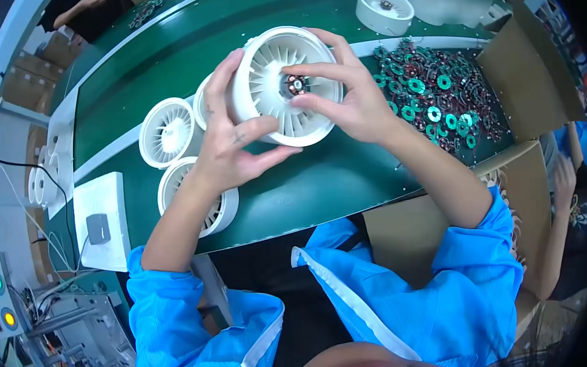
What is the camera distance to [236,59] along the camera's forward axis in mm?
177

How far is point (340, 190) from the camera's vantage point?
0.386 m

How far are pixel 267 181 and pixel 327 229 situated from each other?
0.669 ft

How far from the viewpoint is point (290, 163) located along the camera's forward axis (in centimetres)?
39.0

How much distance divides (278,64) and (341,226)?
0.398m

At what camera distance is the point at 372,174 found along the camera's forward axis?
38.0 cm

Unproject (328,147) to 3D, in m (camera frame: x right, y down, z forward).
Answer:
(0.063, -0.065, 0.382)

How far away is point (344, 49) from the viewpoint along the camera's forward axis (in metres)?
0.211

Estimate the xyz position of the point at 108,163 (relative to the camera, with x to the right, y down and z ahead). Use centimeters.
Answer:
(-49.7, -5.3, 41.9)

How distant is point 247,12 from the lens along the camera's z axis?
1.386 ft

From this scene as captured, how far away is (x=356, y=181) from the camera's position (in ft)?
1.262

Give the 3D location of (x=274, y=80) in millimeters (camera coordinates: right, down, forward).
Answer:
(-20, -117, 226)

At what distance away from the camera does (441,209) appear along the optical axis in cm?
27.5

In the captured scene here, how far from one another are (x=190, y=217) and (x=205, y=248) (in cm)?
16.5

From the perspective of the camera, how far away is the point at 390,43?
1.217ft
